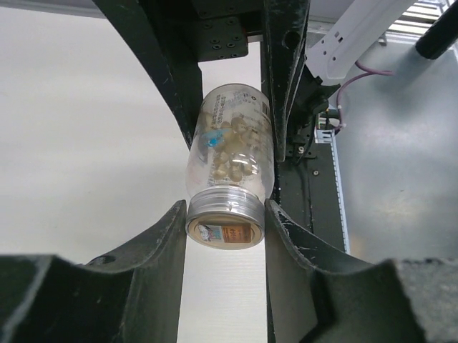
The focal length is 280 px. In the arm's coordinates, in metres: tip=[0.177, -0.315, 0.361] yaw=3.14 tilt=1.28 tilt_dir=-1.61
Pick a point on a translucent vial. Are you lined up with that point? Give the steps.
Translucent vial: pixel (230, 171)
Where the gripper would land, going straight down: (228, 206)
Error right in the image ~ 0.000 m
Error up in the image ~ 0.015 m
Image right, in the arm's axes = (cos(yaw), sin(yaw)) = (cos(3.14), sin(3.14)) = (-1.000, 0.002)
Image up, in the arm's axes = (-sin(yaw), cos(yaw)) = (-0.002, -1.000)
Move = error right * image right + error up * image up = 0.000 * (-1.000, 0.002) + 0.015 * (-0.002, -1.000) = (0.000, -0.015) m
New position = tip + move = (0.177, -0.315) + (0.000, -0.015) = (0.177, -0.330) m
Length of the move = sqrt(0.000**2 + (-0.015)**2) = 0.015 m
Lined up (within 0.02 m)? 0.015 < 0.02, so yes
